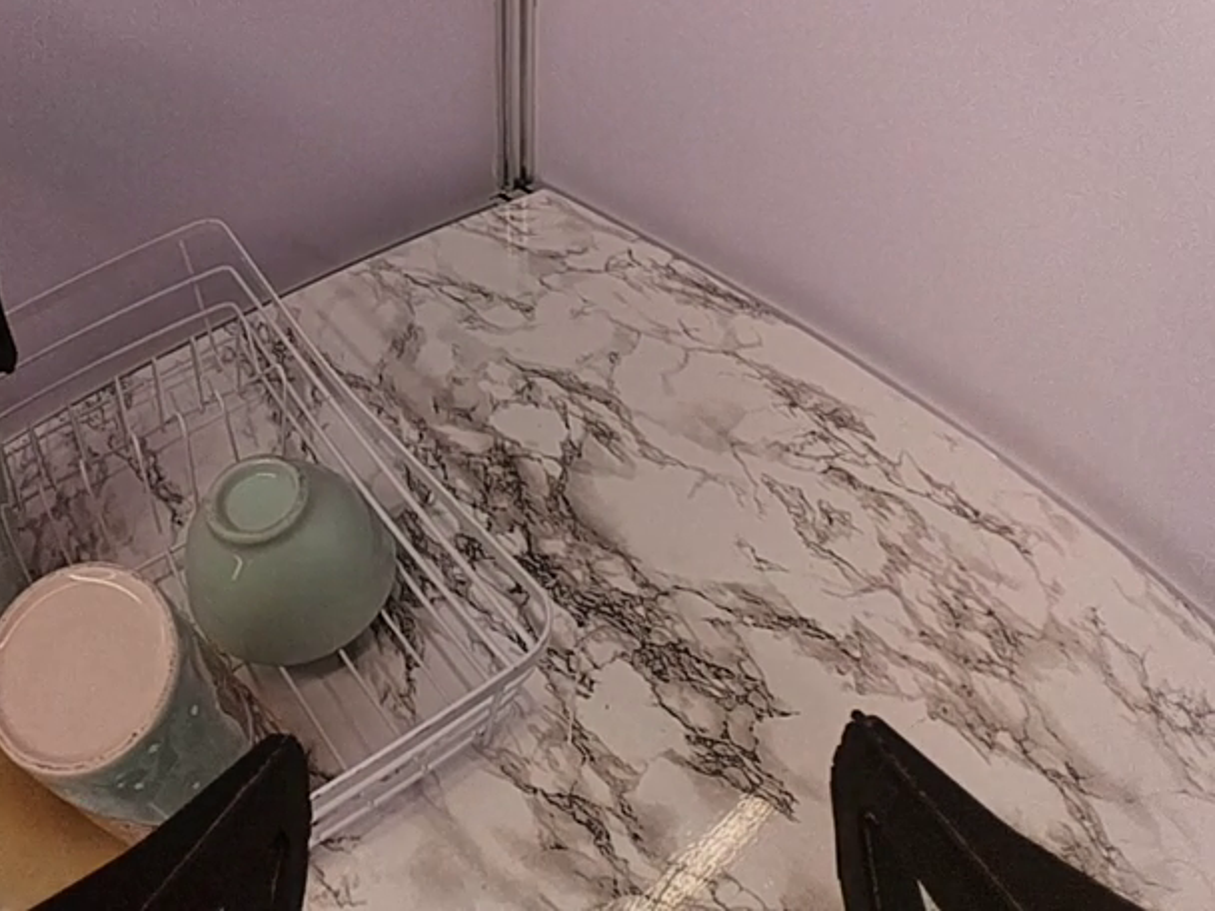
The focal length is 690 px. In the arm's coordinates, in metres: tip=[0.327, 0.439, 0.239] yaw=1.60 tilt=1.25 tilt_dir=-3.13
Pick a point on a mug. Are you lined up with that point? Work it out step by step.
Mug: at (84, 682)
Spot straight below the gripper: below the picture
Gap right in the picture ≈ -0.139 m
Gap up in the picture ≈ 0.033 m
Picture right, in the arm's axes = (cos(yaw), sin(yaw)) = (cos(1.60), sin(1.60)) = (-0.029, 1.000)
Picture up, in the arm's axes = (-sin(yaw), cos(yaw)) = (-1.000, -0.029)
Move = gap right * picture right + gap up * picture up = -0.139 * (-0.029, 1.000) + 0.033 * (-1.000, -0.029) = (-0.029, -0.140) m
New position = tip + move = (0.327, 0.439) + (-0.029, -0.140) = (0.298, 0.299) m
Length of the move = sqrt((-0.029)^2 + (-0.140)^2) = 0.143 m
Lined up (within 0.02 m)? 0.143 >= 0.02, so no
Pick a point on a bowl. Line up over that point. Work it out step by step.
Bowl: at (294, 560)
Spot straight below the gripper: below the picture
Gap right in the picture ≈ -0.117 m
Gap up in the picture ≈ 0.140 m
Picture right, in the arm's axes = (cos(yaw), sin(yaw)) = (cos(1.60), sin(1.60)) = (-0.029, 1.000)
Picture up, in the arm's axes = (-sin(yaw), cos(yaw)) = (-1.000, -0.029)
Move = gap right * picture right + gap up * picture up = -0.117 * (-0.029, 1.000) + 0.140 * (-1.000, -0.029) = (-0.137, -0.121) m
New position = tip + move = (0.327, 0.439) + (-0.137, -0.121) = (0.190, 0.318) m
Length of the move = sqrt((-0.137)^2 + (-0.121)^2) = 0.183 m
Lined up before moving (within 0.02 m)? 0.183 >= 0.02, so no
